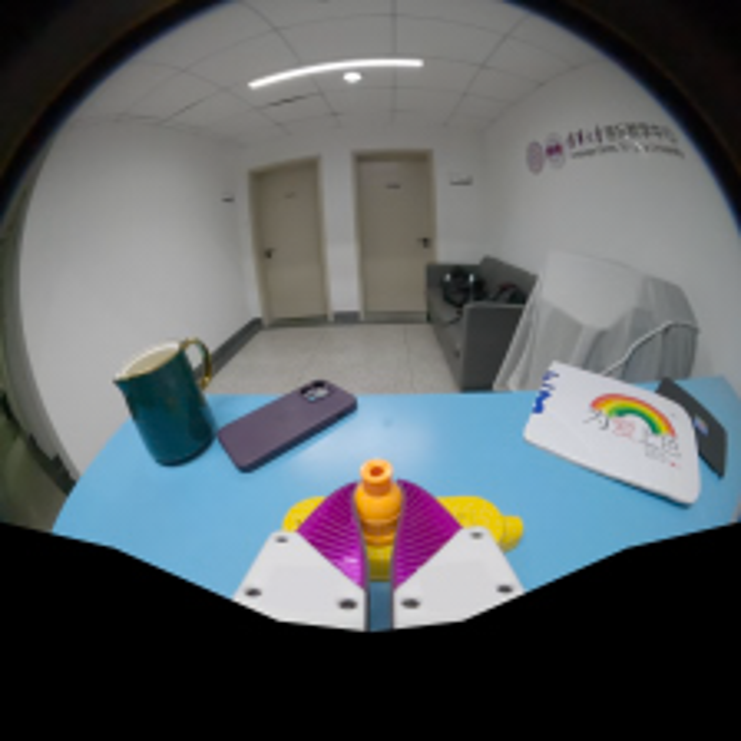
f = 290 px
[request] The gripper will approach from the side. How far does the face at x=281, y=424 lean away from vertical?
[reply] 88°.
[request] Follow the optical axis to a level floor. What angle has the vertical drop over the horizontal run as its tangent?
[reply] 27°.
